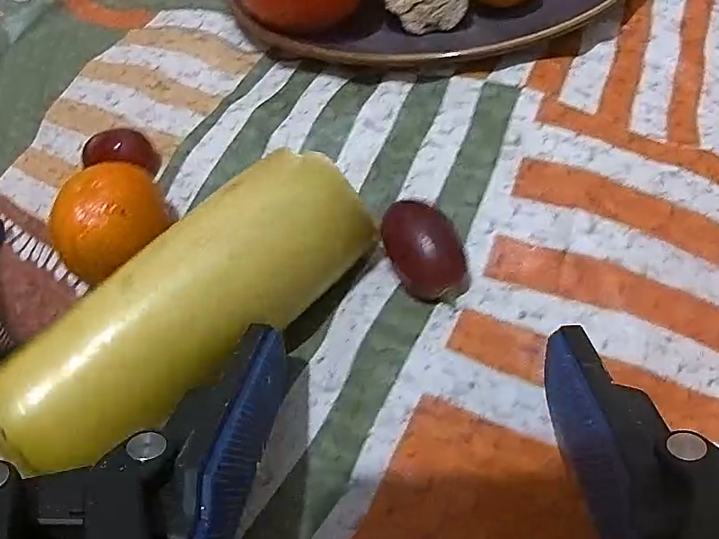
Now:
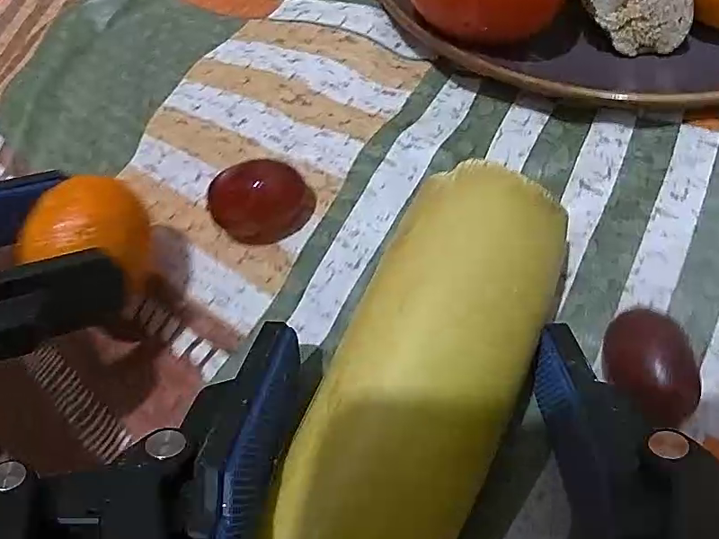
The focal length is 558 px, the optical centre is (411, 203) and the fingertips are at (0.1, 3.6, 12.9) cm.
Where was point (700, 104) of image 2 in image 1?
[465, 60]
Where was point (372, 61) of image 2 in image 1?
[218, 55]
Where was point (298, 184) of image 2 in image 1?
[149, 146]
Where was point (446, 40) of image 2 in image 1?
[270, 31]
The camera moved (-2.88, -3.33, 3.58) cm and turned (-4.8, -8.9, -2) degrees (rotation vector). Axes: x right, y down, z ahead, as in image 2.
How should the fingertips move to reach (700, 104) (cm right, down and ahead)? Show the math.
In image 1: (465, 60)
Lens distortion: too large to triangulate
Depth ≈ 12.6 cm
Right of the camera ≈ 7.3 cm
Down from the camera ≈ -2.5 cm
Offset = (right, down, depth) - fingertips = (7.3, -2.5, 12.6) - (0.1, 3.6, 12.9) = (7.2, -6.1, -0.3) cm
Between the fingers? no
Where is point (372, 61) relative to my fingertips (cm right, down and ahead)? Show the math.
In image 1: (218, 55)
Lens distortion: too large to triangulate
Depth ≈ 17.2 cm
Right of the camera = (x - centre x) · depth / focal length = (372 - 411) · 17.2 / 558 = -1.2 cm
Down from the camera = (y - centre y) · depth / focal length = (61 - 203) · 17.2 / 558 = -4.4 cm
Offset = (right, down, depth) - fingertips = (-1.2, -4.4, 17.2) - (0.1, 3.6, 12.9) = (-1.3, -8.0, 4.3) cm
Between the fingers? no
